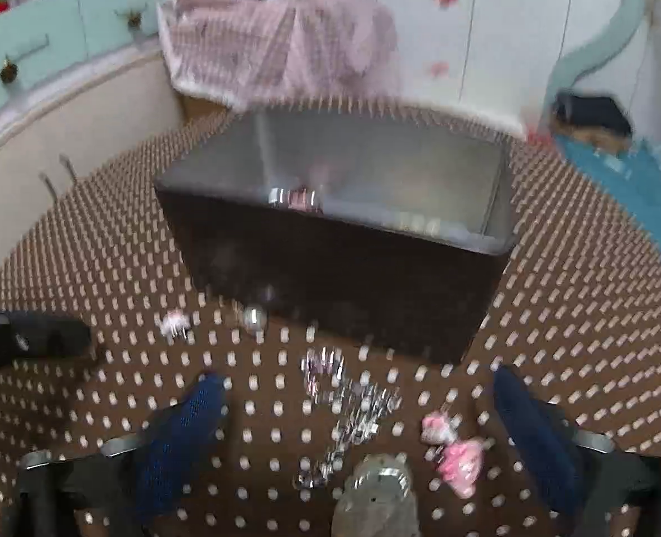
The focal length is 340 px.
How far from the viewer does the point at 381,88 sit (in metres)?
1.163

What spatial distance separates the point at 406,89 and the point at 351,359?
153.3cm

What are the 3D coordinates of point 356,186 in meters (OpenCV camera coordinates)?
(0.015, -0.050, 0.206)

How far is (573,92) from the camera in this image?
1.038 meters

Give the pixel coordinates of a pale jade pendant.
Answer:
(379, 517)

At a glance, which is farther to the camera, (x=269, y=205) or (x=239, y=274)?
(x=239, y=274)

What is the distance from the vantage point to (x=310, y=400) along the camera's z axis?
0.133m

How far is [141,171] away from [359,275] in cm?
28.2

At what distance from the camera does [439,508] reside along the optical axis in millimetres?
97

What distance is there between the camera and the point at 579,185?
246 millimetres

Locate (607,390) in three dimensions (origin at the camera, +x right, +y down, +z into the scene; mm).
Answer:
(132, 58, 118)

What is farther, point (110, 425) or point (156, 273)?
point (156, 273)

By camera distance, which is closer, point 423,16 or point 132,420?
point 132,420

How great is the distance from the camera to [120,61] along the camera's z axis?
74.2cm

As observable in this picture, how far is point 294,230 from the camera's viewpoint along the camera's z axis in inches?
4.61

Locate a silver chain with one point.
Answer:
[349, 411]

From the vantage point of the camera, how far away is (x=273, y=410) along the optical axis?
130 mm

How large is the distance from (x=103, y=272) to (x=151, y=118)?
0.894m

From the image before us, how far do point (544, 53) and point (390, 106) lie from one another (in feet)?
4.186
